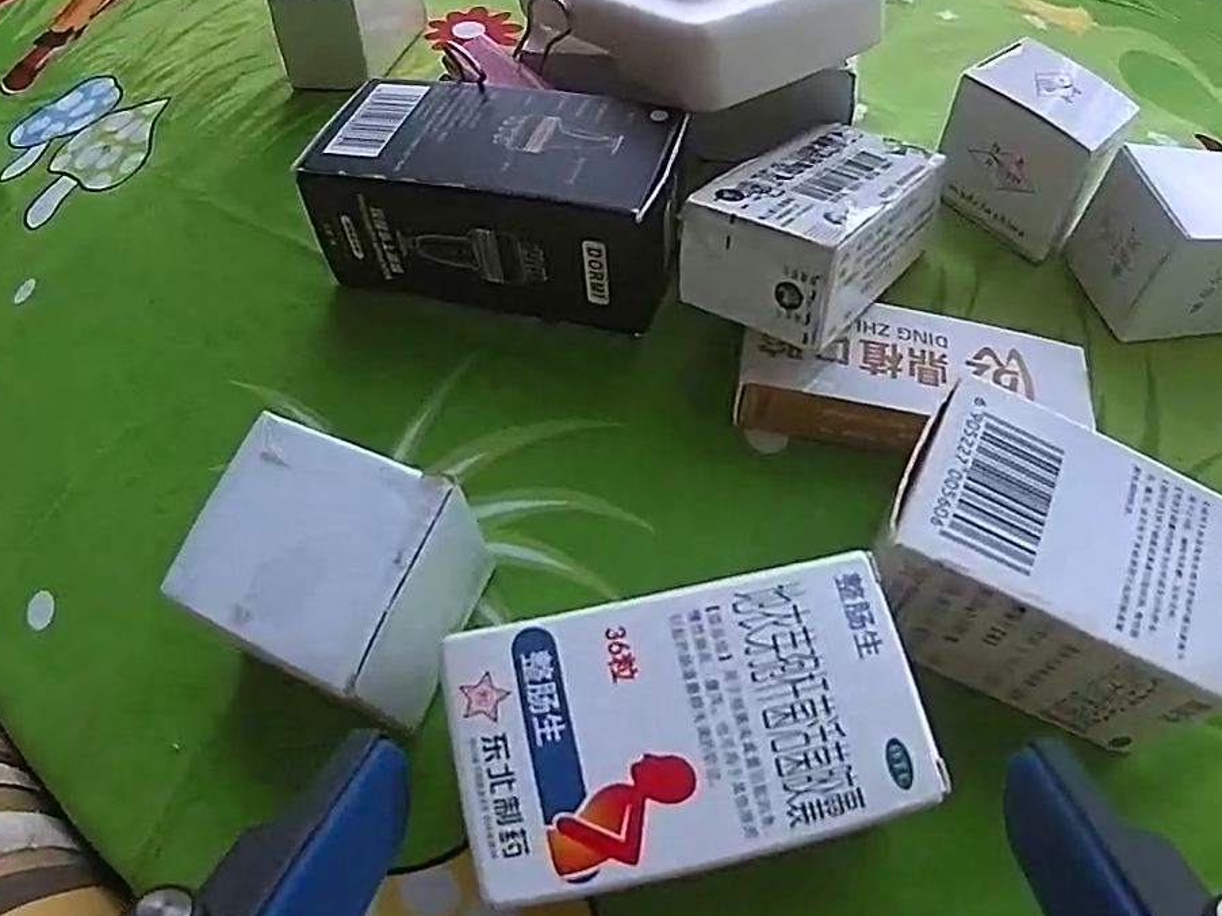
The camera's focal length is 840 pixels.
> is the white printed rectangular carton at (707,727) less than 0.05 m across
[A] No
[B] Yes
[B] Yes
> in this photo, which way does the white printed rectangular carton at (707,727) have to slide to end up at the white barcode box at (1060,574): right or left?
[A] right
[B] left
[A] right
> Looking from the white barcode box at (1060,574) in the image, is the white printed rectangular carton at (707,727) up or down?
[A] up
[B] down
[B] down
